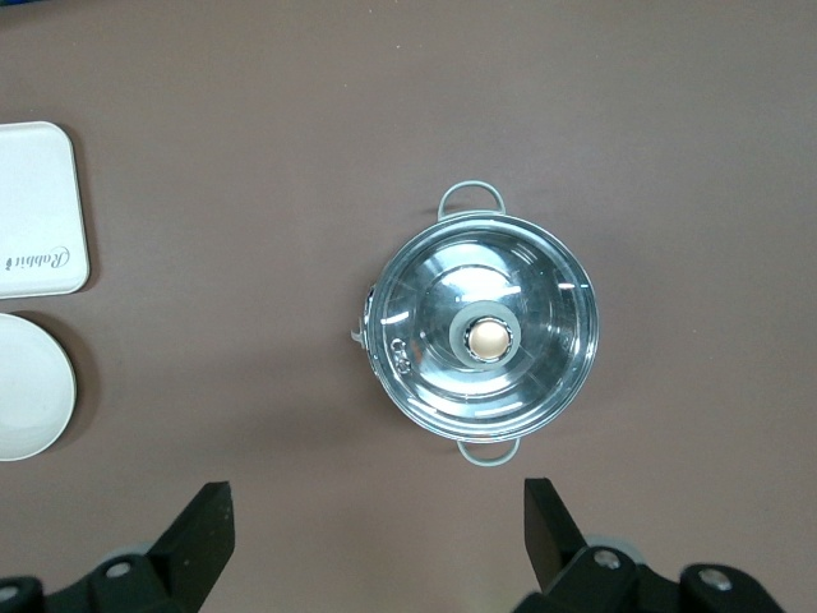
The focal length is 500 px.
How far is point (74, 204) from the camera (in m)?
0.64
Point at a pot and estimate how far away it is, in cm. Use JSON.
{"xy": [481, 337], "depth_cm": 46.5}
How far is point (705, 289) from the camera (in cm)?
63.5
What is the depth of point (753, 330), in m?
0.64
